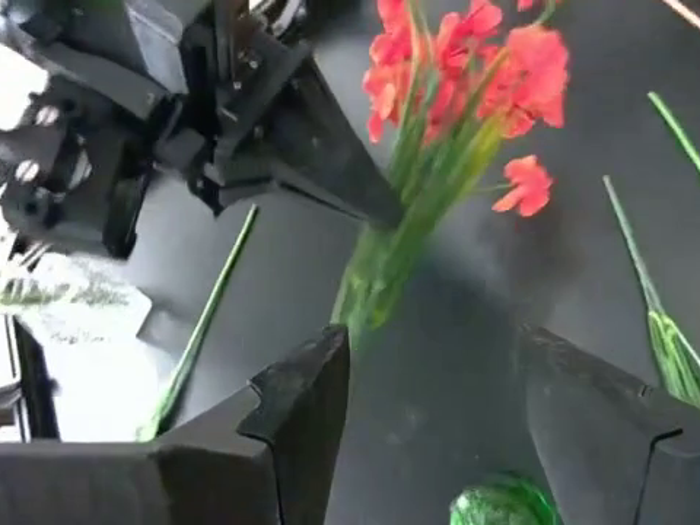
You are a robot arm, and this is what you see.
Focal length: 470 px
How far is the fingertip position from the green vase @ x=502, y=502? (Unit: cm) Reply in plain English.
The fingertips are 20.7 cm from the green vase @ x=502, y=502.

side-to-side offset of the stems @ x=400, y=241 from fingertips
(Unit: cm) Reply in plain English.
Probably 0.8 cm to the left.

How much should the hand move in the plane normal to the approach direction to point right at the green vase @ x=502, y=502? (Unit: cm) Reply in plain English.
The in-plane displacement from the gripper axis to the green vase @ x=502, y=502 amounts to 5.1 cm to the right and 16.6 cm down.

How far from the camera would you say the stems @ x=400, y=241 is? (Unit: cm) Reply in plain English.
That's 22.0 cm.

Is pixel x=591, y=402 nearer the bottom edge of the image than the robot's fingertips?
Yes.

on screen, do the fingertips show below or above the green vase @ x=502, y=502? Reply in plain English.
In the image, the fingertips are above the green vase @ x=502, y=502.

